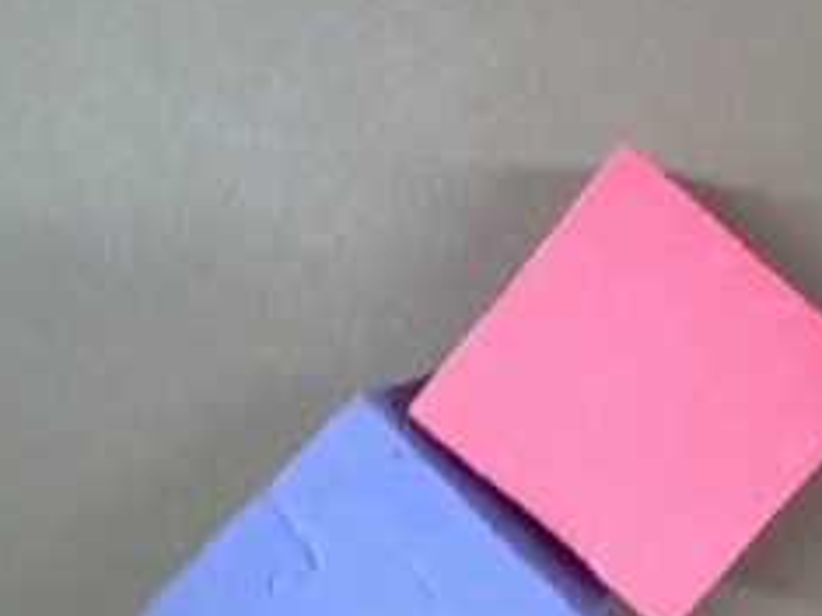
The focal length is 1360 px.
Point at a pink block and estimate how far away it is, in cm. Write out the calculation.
Location: (645, 390)
Opposite edges: (517, 278), (782, 505)
Apparent size = sqrt((782 - 517)^2 + (505 - 278)^2) = 349 px
Physical size: about 5.9 cm
Distance from the camera = focal length * physical size / apparent size = 1360 * 5.9 / 349 = 23.0 cm
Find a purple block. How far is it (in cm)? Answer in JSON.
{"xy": [376, 610], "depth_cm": 24.3}
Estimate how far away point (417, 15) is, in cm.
28.2
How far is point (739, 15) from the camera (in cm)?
27.5
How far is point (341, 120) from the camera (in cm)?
28.8
